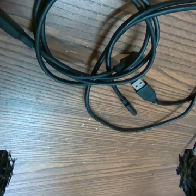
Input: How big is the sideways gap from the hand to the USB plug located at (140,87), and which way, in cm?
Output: Just about 4.9 cm to the right.
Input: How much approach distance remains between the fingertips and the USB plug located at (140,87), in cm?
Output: Roughly 11.3 cm ahead of the tips.
